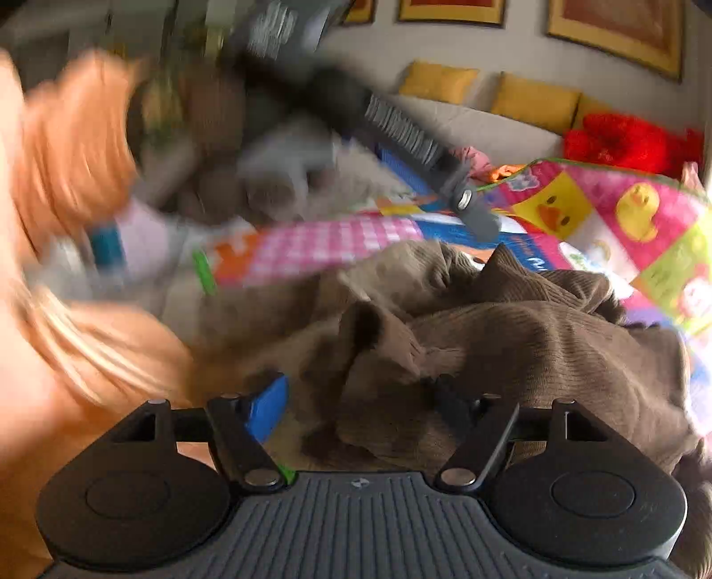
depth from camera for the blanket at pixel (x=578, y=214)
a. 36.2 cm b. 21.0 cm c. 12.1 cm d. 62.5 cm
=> d. 62.5 cm
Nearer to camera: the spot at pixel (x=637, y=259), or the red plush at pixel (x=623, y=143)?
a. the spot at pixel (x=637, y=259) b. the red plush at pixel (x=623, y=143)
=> a. the spot at pixel (x=637, y=259)
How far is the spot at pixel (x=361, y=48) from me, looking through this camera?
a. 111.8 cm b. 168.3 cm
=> b. 168.3 cm
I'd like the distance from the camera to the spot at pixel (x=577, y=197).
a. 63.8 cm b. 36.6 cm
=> a. 63.8 cm
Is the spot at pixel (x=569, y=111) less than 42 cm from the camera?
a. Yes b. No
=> b. No
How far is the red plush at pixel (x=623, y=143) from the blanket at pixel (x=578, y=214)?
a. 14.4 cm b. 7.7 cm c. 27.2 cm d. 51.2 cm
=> d. 51.2 cm
